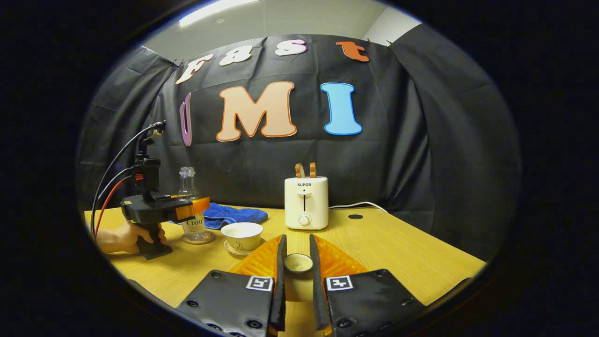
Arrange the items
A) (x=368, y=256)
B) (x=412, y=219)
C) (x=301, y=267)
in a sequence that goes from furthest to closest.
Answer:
1. (x=412, y=219)
2. (x=368, y=256)
3. (x=301, y=267)

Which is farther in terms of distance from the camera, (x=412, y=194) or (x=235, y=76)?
(x=235, y=76)

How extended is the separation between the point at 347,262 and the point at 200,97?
97.5 centimetres

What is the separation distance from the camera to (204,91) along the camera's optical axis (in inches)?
23.89

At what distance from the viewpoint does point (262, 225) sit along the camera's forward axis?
461 millimetres

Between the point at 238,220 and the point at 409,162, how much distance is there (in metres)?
0.727

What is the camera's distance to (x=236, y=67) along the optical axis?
0.606 metres

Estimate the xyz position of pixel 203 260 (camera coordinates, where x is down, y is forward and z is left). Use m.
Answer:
(0.199, 0.199, 0.191)

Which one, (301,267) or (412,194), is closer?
(301,267)

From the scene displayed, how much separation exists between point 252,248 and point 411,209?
0.713 meters

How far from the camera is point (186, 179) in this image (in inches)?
10.32

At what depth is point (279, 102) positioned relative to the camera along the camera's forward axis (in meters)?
0.601

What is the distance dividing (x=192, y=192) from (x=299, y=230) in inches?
12.62

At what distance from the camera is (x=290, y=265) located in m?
0.107

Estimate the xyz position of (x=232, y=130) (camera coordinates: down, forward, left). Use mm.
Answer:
(-216, 610, 310)

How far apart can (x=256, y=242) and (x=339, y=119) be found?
60.0cm

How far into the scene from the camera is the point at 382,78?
55.8 centimetres

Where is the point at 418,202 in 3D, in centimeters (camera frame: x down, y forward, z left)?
(16.5, 53.9, -57.5)

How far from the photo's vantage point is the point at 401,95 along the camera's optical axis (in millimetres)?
539

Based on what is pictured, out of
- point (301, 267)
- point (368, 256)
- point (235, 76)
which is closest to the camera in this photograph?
point (301, 267)

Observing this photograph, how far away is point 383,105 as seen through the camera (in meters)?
0.562

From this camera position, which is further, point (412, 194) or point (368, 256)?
point (412, 194)

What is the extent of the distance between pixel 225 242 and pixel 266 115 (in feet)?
1.883
